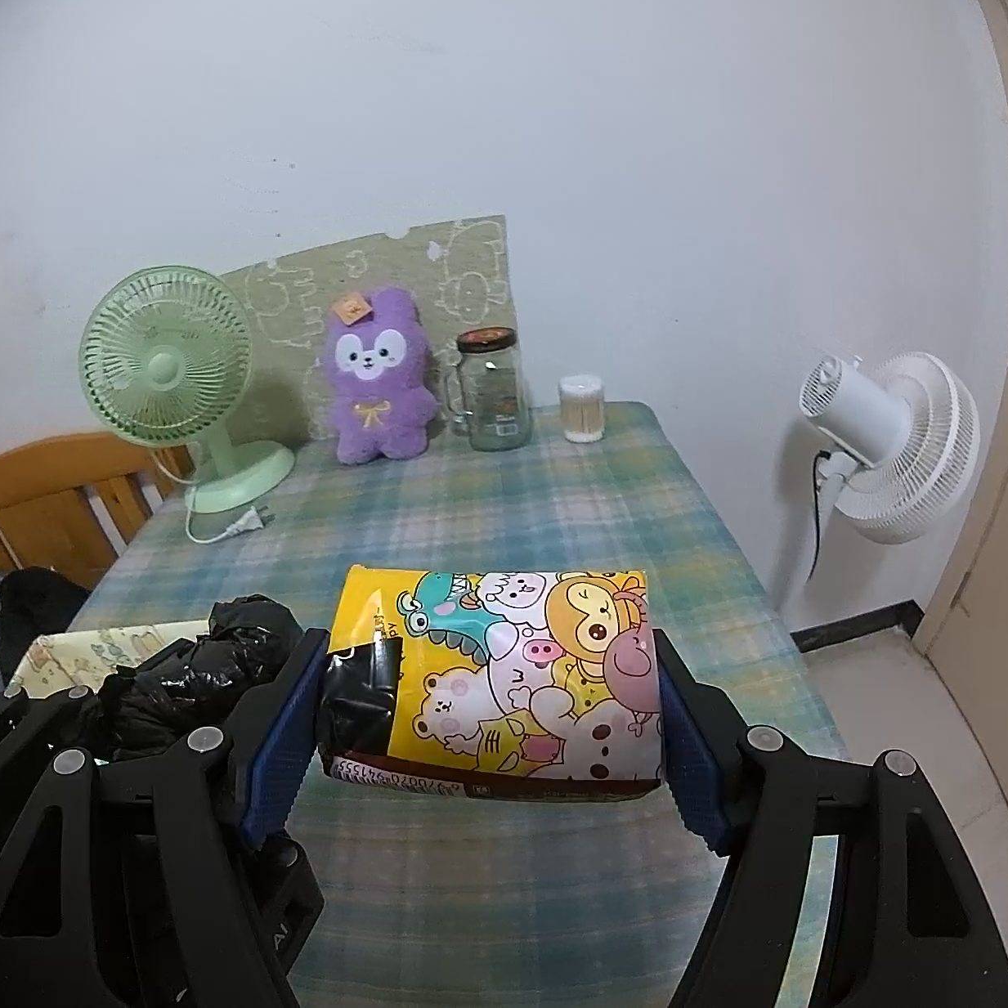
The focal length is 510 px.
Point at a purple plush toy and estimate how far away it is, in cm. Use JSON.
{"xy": [373, 360], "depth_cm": 59.4}
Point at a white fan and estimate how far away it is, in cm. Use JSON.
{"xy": [904, 423], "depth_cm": 50.0}
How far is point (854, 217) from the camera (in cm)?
53.1
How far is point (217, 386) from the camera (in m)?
0.508
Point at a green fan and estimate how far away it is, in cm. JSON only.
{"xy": [168, 342], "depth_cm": 45.2}
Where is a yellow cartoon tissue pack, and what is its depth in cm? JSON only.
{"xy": [495, 685], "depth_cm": 9.6}
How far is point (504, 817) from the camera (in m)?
0.248
